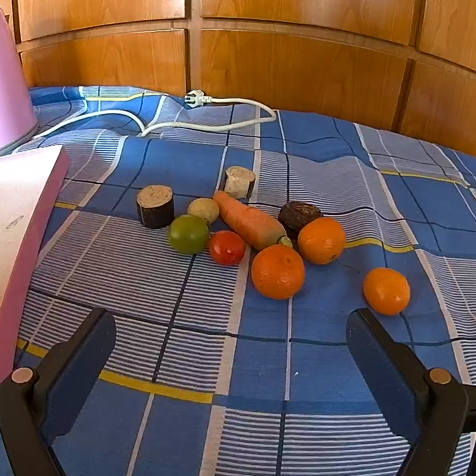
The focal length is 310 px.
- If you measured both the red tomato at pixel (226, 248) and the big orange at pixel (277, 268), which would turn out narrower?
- The red tomato
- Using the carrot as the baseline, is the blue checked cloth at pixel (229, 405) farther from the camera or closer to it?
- Closer
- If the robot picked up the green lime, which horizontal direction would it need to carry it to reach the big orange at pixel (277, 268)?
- Right
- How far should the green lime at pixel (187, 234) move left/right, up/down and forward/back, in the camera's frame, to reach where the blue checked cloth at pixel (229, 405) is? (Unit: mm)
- Right by 34 mm, down by 96 mm and back by 88 mm
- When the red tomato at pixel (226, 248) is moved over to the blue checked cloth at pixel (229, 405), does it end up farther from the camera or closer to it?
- Closer
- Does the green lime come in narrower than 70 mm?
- Yes
